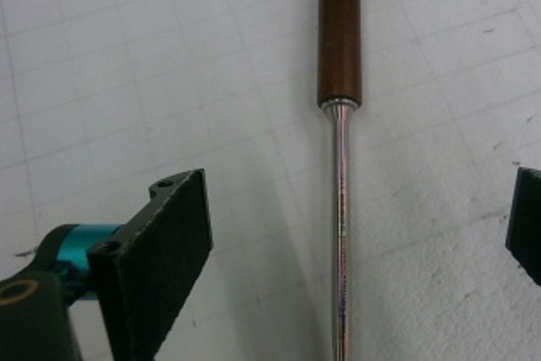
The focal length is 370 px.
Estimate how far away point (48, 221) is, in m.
0.14
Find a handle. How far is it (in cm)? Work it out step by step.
Pixel: (339, 41)
Edges: (319, 38), (359, 38)
Apparent size = 359 − 319 = 40 px
Real size ≈ 1.6 cm
Distance = focal length × real size ÷ apparent size = 370 × 1.6 ÷ 40 = 14.8 cm
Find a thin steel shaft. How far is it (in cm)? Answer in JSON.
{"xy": [339, 108], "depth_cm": 14.0}
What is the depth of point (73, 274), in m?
0.07
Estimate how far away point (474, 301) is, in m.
0.13
